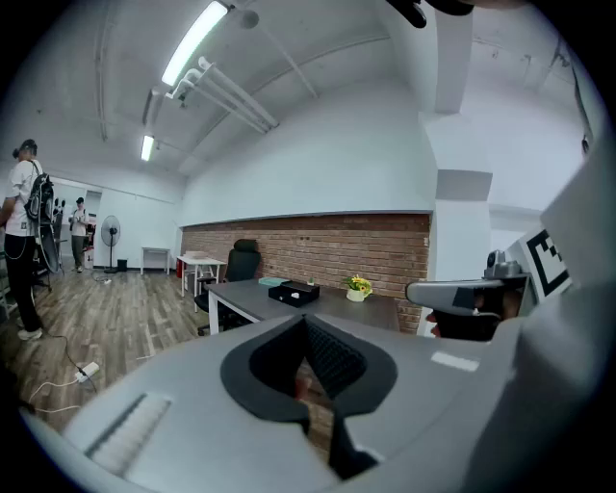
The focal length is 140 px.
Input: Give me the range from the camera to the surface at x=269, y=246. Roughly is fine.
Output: 175 cm
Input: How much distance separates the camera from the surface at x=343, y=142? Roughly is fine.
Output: 123 cm
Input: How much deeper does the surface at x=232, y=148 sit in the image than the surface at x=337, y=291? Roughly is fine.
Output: 114 cm
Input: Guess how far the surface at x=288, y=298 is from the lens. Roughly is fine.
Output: 81 cm
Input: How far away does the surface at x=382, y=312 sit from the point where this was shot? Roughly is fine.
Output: 75 cm
